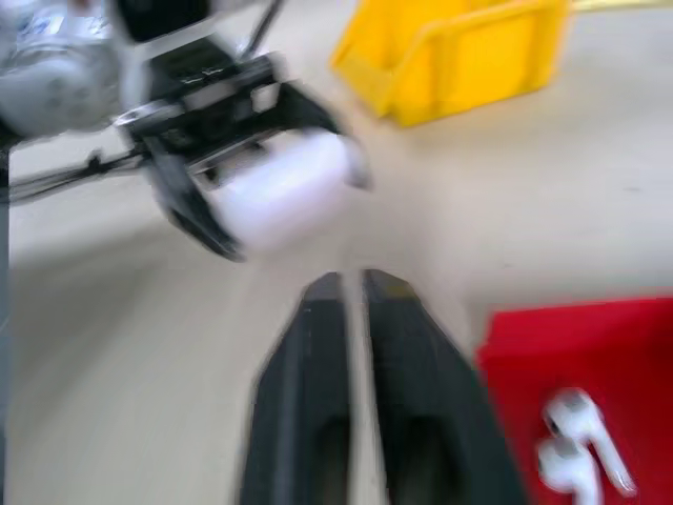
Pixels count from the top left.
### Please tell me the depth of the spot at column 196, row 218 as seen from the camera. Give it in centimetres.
roughly 15.9cm

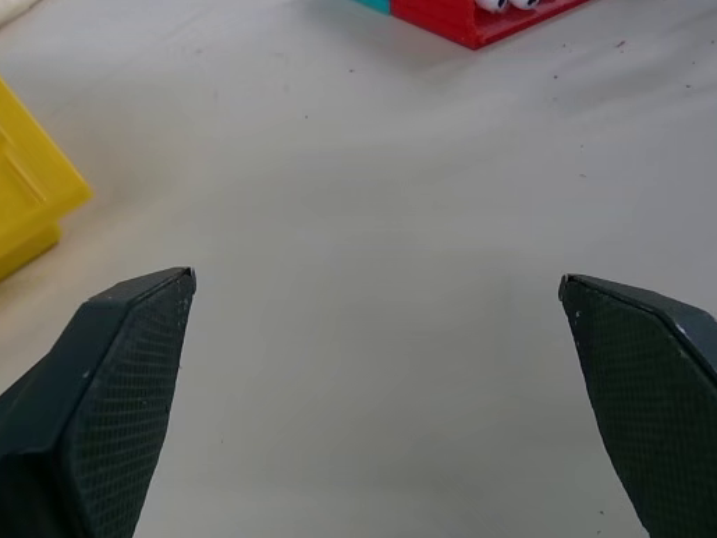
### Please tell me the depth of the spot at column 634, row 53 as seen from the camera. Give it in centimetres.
roughly 28.3cm

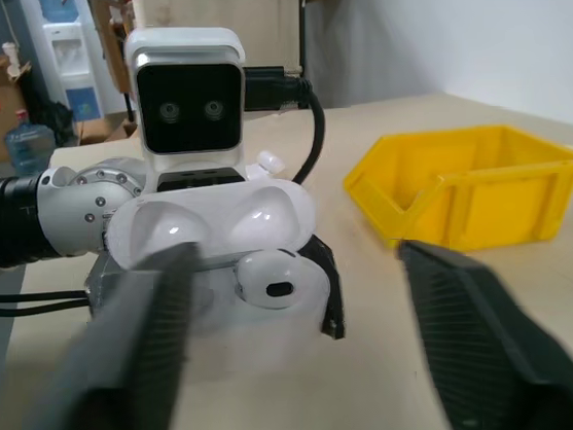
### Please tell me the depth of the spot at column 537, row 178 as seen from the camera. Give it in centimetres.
roughly 31.4cm

